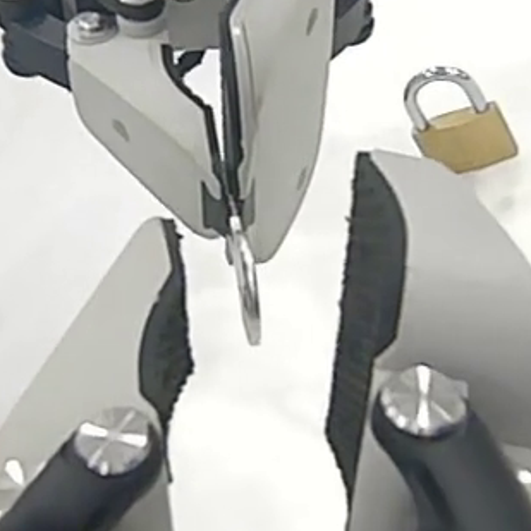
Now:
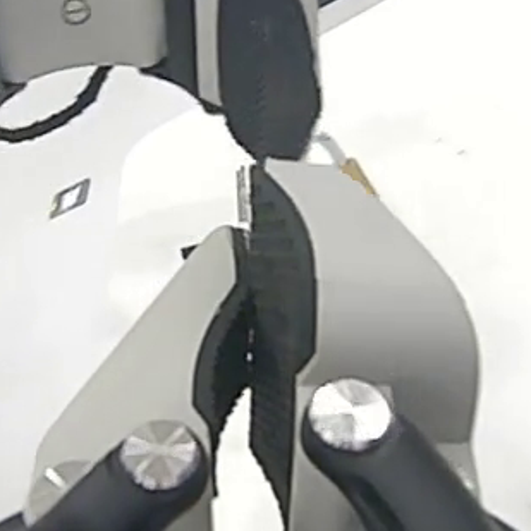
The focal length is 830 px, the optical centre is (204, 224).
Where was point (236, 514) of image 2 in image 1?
[338, 504]
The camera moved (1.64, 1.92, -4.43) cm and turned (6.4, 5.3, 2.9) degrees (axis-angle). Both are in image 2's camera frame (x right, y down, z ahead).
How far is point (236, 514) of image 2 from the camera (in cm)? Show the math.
In image 1: (338, 504)
Lens distortion: small
With the camera's turn undone = (338, 504) rotated by (-6.4, -5.3, -2.9) degrees = (281, 602)
Shift in y = 602 - 514 = 88 px
Pixels from centre = 602 - 224 = 378 px
Depth = (focal length * move down - pixels from centre * move ahead) / shift = (830 * 1.92 - 378 * (-4.43)) / 88 = (1593.6 - (-1674.54)) / 88 = 3268.14 / 88 = 37.1 cm
